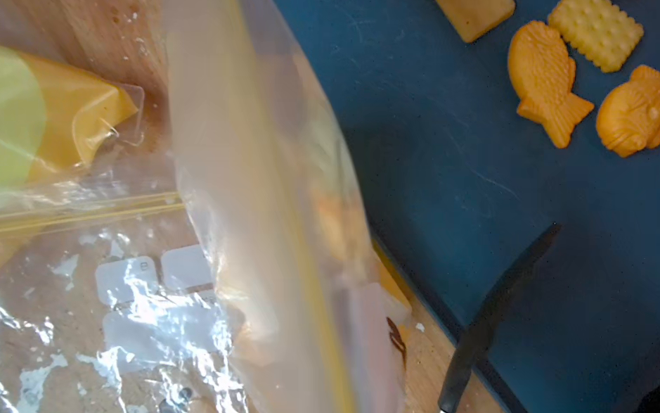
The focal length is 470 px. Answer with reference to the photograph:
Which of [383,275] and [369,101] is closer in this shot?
[383,275]

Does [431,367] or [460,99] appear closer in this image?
[431,367]

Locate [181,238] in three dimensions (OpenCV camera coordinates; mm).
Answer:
(-74, 16, 256)

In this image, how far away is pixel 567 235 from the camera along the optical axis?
23.9 cm

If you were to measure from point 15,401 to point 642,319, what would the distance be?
0.313 m

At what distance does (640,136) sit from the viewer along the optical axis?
23.1cm

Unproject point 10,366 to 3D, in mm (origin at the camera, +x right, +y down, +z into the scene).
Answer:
(-147, 71, 240)

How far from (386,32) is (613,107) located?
0.425 feet

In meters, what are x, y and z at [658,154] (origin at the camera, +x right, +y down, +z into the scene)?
(0.185, -0.028, 0.245)

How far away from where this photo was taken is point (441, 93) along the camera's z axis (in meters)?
0.261

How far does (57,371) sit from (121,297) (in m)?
0.042

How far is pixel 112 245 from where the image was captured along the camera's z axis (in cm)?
25.3

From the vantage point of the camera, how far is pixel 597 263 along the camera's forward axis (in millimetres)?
235

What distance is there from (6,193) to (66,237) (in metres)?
0.031

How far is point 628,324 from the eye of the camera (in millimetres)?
227

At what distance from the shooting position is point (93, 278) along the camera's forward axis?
250mm

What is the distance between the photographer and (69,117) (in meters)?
0.248

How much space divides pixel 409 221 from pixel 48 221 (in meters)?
0.175

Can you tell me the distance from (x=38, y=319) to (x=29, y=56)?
0.376 feet

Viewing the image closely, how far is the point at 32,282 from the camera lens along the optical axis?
24.6 cm
